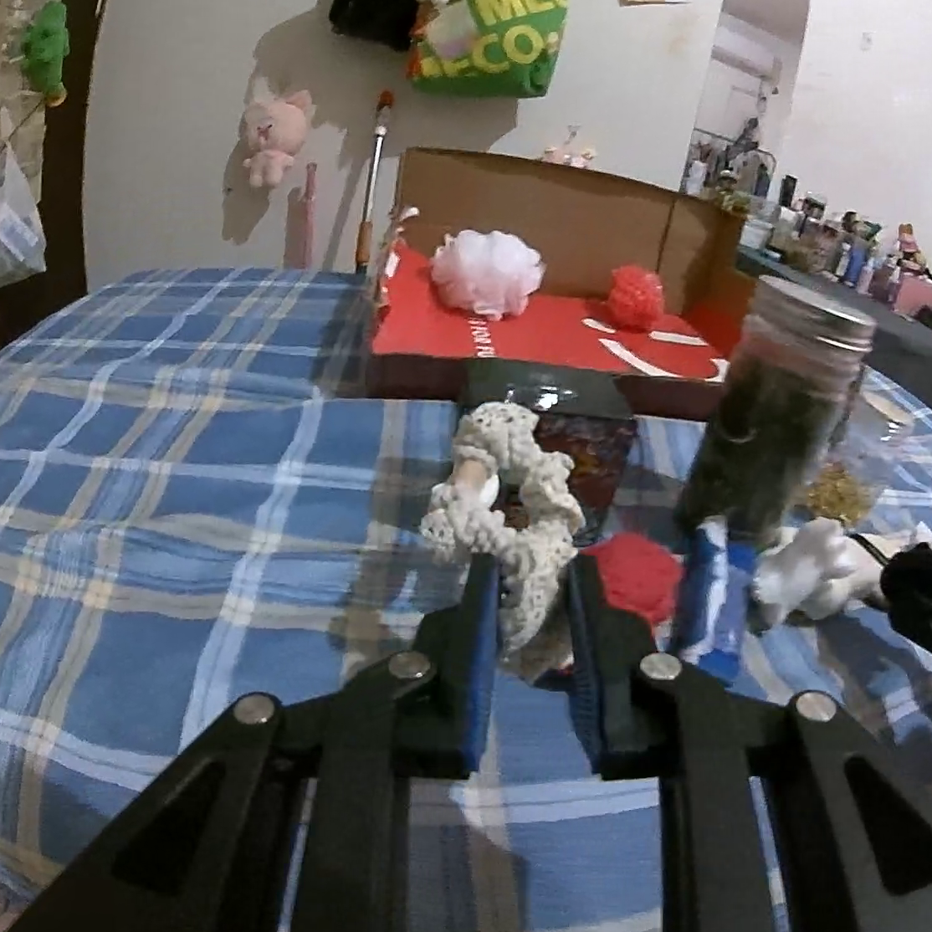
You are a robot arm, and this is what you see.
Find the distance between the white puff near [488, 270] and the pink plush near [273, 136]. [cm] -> 97.3
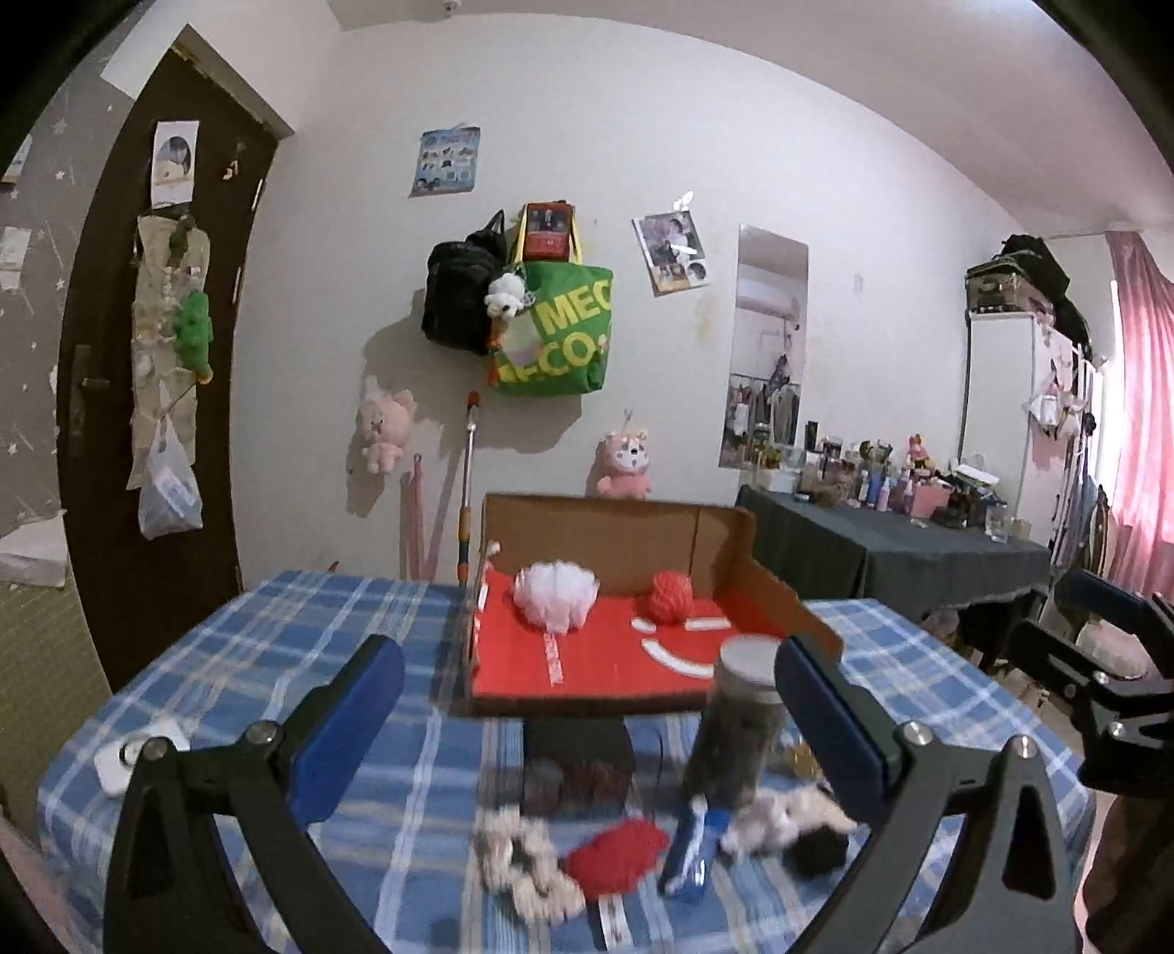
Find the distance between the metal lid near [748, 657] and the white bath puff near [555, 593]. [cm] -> 27.3
